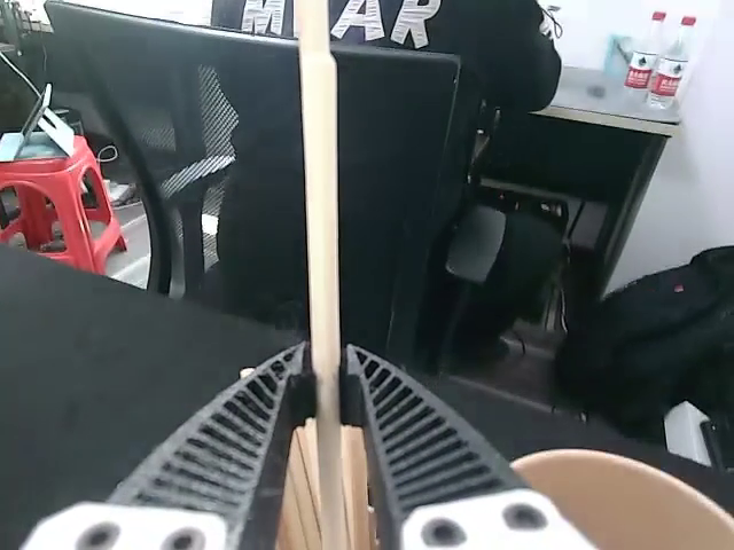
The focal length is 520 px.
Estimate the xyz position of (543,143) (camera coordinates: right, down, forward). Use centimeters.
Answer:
(53.2, -36.1, 152.0)

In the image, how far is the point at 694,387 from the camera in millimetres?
1064

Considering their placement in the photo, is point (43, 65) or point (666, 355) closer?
point (666, 355)

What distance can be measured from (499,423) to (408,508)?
0.330 m

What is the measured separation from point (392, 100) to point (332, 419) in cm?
46.4

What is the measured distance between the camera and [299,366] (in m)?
0.121

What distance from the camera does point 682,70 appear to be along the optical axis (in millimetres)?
1239

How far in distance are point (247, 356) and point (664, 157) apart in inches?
51.92

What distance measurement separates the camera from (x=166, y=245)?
2.609 feet

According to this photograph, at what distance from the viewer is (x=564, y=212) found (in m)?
1.583

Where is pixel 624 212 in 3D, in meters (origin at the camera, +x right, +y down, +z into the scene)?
(0.750, -0.157, 1.486)

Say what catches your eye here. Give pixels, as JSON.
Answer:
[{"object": "upright chopstick", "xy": [319, 172]}]

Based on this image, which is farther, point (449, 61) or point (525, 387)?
point (525, 387)

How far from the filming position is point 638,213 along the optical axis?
1.441m

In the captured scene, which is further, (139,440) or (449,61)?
(449,61)

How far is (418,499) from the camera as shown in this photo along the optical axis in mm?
84

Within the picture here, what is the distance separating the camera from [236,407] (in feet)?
0.340

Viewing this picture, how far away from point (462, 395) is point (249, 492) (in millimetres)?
344
